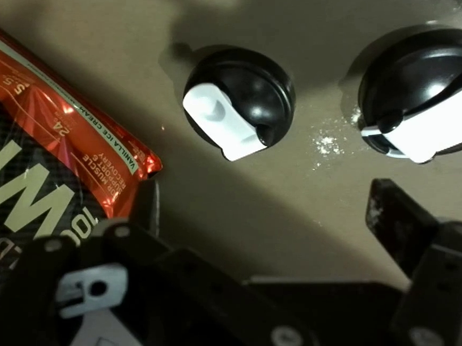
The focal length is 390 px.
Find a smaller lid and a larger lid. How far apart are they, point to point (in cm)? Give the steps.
Smaller lid: pixel (258, 78), depth ≈ 30.1 cm
Larger lid: pixel (421, 68), depth ≈ 25.8 cm
Offset in the image plane ≈ 10.0 cm
Depth offset = 30.1 - 25.8 = 4.3 cm
Total distance = √(offset in the image plane² + depth offset²) = √(10.0² + 4.3²) = 10.9 cm
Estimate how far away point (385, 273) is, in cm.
43.3
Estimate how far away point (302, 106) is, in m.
0.329
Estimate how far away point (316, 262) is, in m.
0.457
